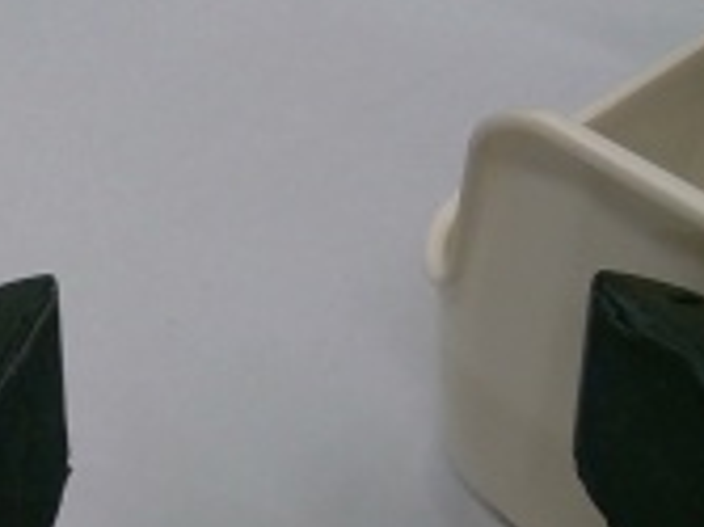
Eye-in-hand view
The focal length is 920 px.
The distance from the camera to pixel 566,364 comes out to 128 mm.
The distance from the camera to the tray wall @ 701,276 comes out to 86 mm.
The distance from the camera to pixel 470,52 comes out to 286 mm.
The distance from the camera to pixel 330,107 comes out to 265 mm.
